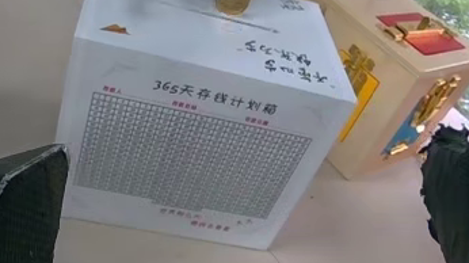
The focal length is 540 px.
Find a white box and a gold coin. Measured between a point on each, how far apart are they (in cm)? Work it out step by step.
White box: pixel (193, 147), depth ≈ 31.2 cm
Gold coin: pixel (232, 2), depth ≈ 33.4 cm
Offset across the image ≈ 9.2 cm
Depth offset = 33.4 − 31.2 = 2.2 cm
Straight-line distance = √(offset across the image² + depth offset²) = √(9.2² + 2.2²) = 9.5 cm
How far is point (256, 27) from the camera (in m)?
0.324
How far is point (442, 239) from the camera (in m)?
0.095
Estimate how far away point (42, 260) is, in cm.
8.9
